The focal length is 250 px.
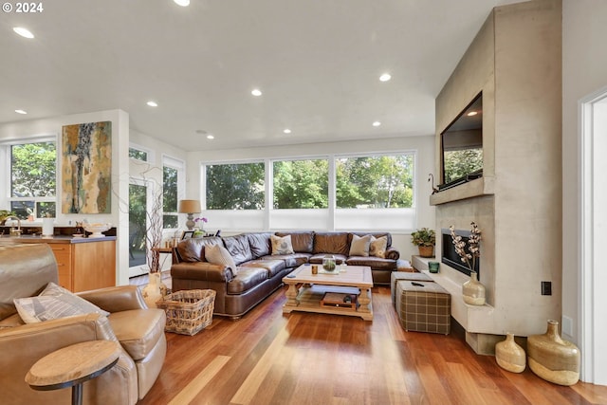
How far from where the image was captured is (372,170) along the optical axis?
5.48m

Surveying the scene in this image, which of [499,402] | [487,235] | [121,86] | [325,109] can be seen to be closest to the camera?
[499,402]

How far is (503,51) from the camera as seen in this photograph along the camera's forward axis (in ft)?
6.69

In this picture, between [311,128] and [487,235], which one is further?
[311,128]

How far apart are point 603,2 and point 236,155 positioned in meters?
5.82

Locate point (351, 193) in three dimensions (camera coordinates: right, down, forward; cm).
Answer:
(106, -19, 559)

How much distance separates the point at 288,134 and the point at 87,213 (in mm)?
3678

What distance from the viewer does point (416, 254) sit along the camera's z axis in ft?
16.6

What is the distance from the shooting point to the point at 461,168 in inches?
107

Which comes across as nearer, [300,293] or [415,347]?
[415,347]

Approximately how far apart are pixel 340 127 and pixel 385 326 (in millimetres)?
3412

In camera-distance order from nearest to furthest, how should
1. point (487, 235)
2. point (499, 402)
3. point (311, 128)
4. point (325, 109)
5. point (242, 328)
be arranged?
1. point (499, 402)
2. point (487, 235)
3. point (242, 328)
4. point (325, 109)
5. point (311, 128)

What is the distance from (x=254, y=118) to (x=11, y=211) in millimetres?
4729

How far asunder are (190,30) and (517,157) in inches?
116

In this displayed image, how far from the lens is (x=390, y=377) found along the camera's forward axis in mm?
1821

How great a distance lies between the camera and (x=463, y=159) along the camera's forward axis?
8.82 ft

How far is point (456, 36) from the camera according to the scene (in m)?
2.31

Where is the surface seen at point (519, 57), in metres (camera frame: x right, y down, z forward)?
(1.73, -1.16, 2.02)

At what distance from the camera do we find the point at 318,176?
582 centimetres

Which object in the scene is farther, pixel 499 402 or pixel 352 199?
pixel 352 199

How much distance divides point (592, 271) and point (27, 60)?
525cm

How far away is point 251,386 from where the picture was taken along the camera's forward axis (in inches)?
67.5

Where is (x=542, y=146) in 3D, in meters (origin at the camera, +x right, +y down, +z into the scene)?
(1.89, -0.44, 1.99)
